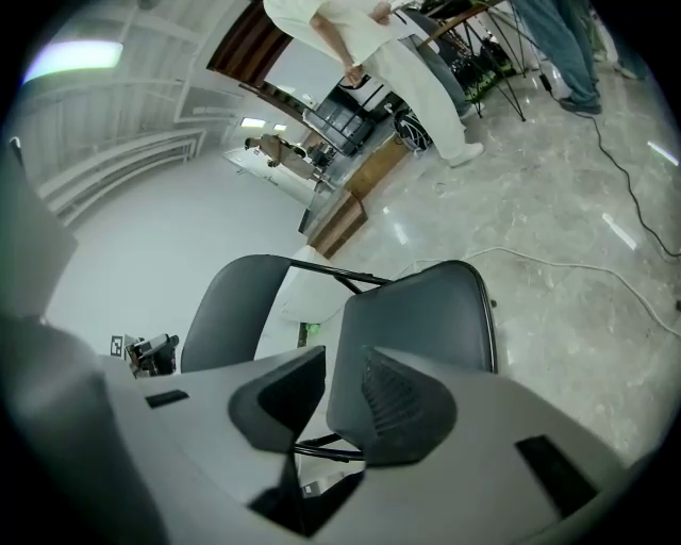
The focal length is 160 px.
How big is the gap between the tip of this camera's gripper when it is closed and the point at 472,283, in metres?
0.273

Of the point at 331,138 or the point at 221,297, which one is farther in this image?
the point at 331,138

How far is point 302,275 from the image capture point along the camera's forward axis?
40.27 inches

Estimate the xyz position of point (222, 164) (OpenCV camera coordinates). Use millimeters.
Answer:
(-2107, -1864, 2197)

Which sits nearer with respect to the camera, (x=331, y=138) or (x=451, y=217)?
(x=451, y=217)

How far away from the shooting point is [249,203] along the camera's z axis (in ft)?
6.902

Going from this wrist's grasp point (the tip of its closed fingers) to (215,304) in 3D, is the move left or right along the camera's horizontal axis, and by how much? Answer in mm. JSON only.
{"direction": "left", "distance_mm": 315}

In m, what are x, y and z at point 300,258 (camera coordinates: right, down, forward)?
(-0.285, -0.075, 1.118)

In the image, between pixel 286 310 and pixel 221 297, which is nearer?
pixel 221 297

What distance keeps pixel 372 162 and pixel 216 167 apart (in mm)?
2536

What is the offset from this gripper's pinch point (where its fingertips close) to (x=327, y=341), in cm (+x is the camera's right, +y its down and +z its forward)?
(-10.2, 52.4, 110.7)

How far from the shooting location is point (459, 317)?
0.757ft

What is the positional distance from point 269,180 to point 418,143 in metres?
2.803

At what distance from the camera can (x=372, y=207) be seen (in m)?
1.623

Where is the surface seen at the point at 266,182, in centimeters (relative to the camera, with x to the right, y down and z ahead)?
(-143.6, -166.5, 273.8)

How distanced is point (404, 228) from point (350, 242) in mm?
683

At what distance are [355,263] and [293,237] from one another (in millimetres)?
1309

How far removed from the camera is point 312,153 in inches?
210.78

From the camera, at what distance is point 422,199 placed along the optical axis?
104.2cm

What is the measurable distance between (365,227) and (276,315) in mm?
1211

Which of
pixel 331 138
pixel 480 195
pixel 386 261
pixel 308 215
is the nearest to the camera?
pixel 480 195

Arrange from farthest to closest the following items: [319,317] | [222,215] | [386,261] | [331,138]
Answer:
1. [331,138]
2. [222,215]
3. [319,317]
4. [386,261]

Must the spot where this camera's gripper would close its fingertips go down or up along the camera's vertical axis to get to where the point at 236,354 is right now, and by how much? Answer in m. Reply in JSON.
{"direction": "down", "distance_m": 0.150}

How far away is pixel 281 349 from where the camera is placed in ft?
4.153

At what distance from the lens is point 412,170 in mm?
1304

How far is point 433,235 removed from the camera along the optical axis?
84.5cm

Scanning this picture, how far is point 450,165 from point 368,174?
3.310 feet
